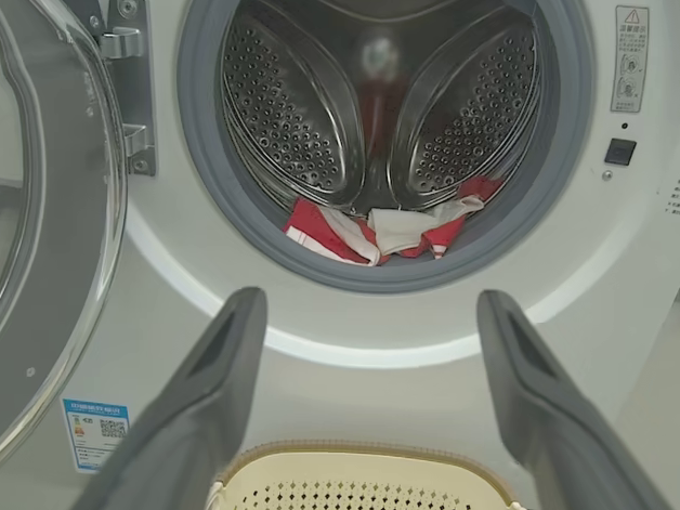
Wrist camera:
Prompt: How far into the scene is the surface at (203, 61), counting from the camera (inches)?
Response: 16 inches.

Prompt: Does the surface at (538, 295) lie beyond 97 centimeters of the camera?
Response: No.

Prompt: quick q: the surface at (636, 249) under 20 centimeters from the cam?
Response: No.

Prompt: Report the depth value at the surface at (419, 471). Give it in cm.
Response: 52 centimeters.

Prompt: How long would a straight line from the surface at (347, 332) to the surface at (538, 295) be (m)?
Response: 0.19 meters.

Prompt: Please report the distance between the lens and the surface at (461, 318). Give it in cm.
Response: 51 centimeters.

